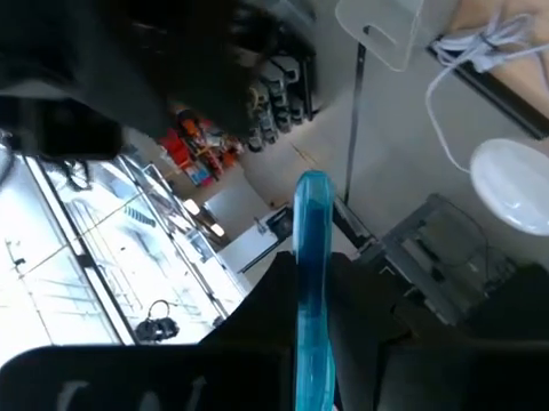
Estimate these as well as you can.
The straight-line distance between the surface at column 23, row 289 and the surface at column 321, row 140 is 3.2 m.
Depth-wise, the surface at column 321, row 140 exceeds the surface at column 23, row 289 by 1.4 m.
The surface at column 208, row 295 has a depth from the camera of 4.2 m.
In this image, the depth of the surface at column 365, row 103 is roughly 2.8 m.
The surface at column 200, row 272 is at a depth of 4.2 m.
